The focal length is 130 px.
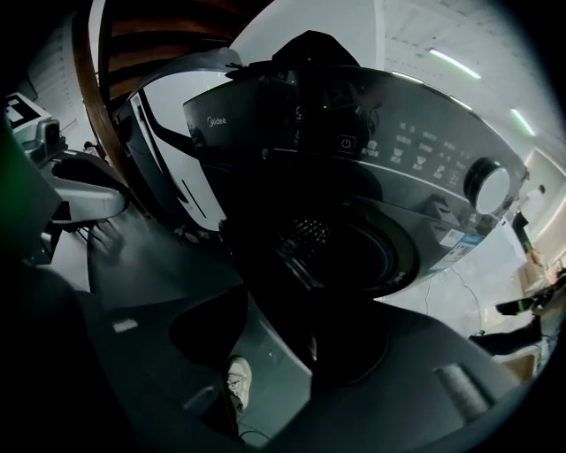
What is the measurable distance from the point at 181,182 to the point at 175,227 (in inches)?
28.86

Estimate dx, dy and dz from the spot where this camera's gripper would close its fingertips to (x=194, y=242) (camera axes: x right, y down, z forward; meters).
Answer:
(-0.684, 0.102, 0.834)

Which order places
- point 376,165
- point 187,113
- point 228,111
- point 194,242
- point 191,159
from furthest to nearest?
point 194,242, point 191,159, point 187,113, point 228,111, point 376,165

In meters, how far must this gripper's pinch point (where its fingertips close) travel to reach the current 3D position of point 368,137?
0.165

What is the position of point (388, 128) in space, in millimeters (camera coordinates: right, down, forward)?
(100, -88, 89)

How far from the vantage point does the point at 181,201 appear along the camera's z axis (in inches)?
23.54

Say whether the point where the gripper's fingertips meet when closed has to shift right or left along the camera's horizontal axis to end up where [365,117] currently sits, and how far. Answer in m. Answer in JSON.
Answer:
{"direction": "right", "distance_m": 0.085}

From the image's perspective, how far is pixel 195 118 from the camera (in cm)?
17.4

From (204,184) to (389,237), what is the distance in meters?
0.631

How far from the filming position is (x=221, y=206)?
349 mm

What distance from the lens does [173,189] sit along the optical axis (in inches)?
21.29

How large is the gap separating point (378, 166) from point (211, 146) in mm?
254

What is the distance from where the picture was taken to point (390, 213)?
0.491ft

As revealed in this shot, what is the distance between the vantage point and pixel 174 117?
311 mm

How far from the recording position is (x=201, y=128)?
0.611 ft

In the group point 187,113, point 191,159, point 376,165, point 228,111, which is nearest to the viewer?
point 376,165

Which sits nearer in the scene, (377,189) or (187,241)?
(377,189)

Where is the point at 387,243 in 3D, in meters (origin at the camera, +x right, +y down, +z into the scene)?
(0.183, 0.035, 0.195)

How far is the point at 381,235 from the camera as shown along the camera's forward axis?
0.188 m

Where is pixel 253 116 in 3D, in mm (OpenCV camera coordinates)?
(-35, -132, 137)

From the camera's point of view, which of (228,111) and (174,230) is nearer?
(228,111)

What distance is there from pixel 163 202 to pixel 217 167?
74.1 centimetres

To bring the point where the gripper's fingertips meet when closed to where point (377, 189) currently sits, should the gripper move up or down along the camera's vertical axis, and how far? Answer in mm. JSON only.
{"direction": "up", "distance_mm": 93}

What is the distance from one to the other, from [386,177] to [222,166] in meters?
0.257

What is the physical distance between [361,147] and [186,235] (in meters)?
1.183

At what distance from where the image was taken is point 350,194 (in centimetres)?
15.8

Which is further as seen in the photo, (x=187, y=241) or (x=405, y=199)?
(x=187, y=241)
